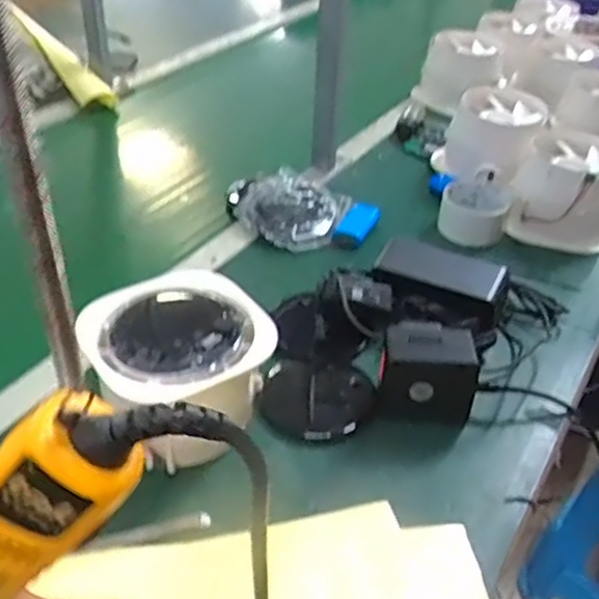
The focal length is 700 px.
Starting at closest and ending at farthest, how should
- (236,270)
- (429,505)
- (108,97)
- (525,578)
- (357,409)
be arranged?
(429,505) < (357,409) < (236,270) < (108,97) < (525,578)

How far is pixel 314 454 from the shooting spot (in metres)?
0.58

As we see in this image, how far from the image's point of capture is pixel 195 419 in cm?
21.3

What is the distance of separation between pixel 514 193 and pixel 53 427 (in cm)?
76.0

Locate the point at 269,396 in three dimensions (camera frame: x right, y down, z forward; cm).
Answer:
(-2.7, 8.8, 63.2)

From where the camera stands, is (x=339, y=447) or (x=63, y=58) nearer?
(x=339, y=447)

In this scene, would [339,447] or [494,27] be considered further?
[494,27]

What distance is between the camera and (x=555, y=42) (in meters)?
1.17

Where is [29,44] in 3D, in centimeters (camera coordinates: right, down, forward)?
(-44.6, -42.2, 113.9)

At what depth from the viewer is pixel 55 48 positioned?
1.15 metres

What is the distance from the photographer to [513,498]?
0.55m

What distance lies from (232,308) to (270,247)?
0.823 ft

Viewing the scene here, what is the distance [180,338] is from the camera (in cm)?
53.3

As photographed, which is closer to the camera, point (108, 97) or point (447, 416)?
point (447, 416)

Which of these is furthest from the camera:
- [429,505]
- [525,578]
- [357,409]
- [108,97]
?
[525,578]

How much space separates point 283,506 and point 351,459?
0.07 meters

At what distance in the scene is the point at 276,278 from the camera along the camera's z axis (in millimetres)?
788

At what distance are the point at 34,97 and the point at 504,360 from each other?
865 mm

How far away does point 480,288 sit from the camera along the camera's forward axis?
2.183 feet

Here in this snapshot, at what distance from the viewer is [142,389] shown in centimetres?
50.1

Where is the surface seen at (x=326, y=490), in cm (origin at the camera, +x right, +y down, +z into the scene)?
(2.1, 15.2, 55.6)

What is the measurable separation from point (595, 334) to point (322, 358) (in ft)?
0.96

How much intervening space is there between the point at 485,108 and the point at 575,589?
82.0 centimetres
